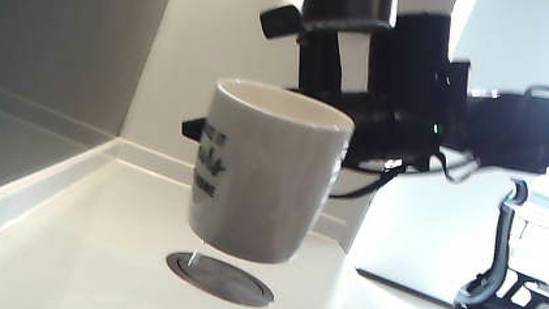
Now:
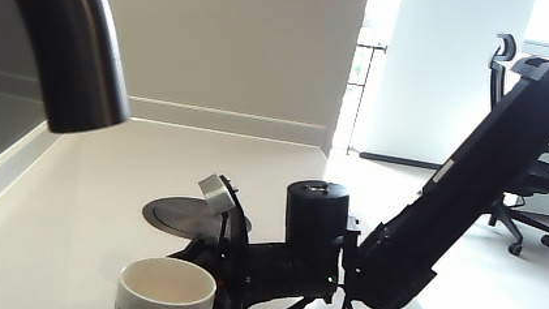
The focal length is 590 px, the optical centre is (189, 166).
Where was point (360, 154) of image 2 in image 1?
[357, 269]
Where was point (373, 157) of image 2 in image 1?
[371, 276]
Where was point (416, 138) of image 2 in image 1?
[415, 264]
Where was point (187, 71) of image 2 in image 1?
hidden
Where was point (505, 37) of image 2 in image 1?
[518, 181]
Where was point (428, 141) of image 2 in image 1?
[426, 270]
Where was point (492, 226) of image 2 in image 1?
out of view
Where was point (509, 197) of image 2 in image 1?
out of view
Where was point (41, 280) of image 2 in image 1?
[63, 299]
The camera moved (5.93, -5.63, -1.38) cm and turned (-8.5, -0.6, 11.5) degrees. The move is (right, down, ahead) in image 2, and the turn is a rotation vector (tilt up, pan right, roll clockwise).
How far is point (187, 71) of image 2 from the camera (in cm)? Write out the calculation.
Match in image 1: hidden, so can't triangulate
Depth ≈ 134.9 cm
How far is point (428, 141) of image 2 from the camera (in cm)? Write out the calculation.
Match in image 1: (426, 270)
Lens distortion: small
Without the rotation = (426, 270) rotated by (8.5, 0.6, -11.5) degrees = (438, 133)
Shift in x = 438 - 428 = 10 px
Pixels from centre = 438 - 189 = 249 px
Depth = (focal length × move right - pixels from centre × move ahead) / shift = (590 × 5.93 - 249 × (-1.38)) / 10 = (3498.7 - (-343.62)) / 10 = 3842.32 / 10 = 384.2 cm
